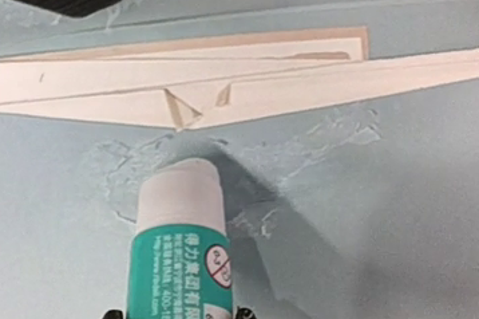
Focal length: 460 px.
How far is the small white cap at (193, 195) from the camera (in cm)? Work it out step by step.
True size ≈ 2.0 cm
Endpoints: (140, 195), (223, 196)
Apparent size = √((223 - 140)² + (196 - 195)²) = 83 px
Depth = focal length · true size / apparent size = 460 · 2.0 / 83 = 11.1 cm
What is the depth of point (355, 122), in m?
0.108
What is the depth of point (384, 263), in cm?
10.8
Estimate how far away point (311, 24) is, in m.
0.108
